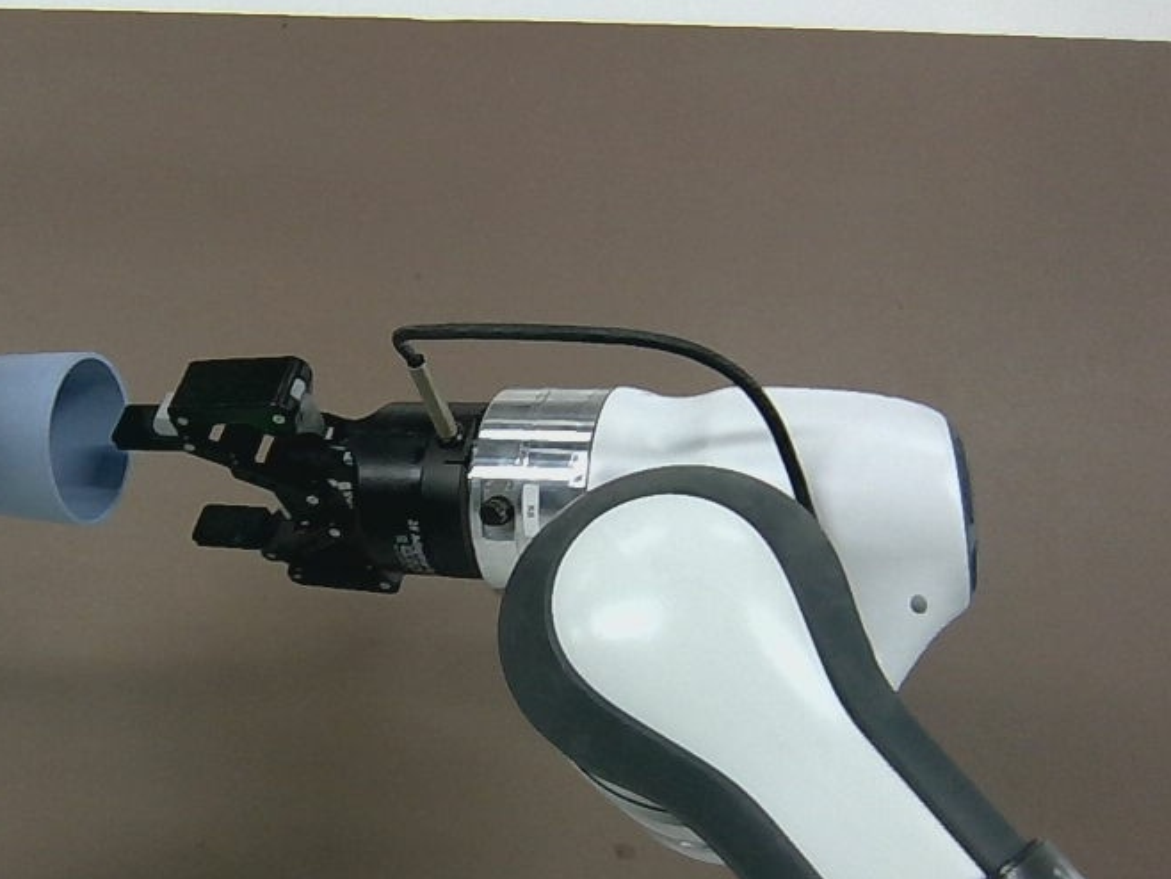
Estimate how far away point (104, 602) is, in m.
0.849
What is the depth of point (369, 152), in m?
0.882
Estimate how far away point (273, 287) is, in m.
0.875
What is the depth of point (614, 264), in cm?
87.6
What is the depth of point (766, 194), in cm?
88.0
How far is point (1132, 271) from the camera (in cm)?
87.7
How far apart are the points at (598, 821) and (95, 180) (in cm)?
58.3
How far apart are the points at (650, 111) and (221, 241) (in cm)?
32.7
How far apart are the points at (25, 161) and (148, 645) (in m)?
0.363
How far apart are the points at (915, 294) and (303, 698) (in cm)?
52.6
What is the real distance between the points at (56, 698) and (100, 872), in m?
0.124
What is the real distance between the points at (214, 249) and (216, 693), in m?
0.318
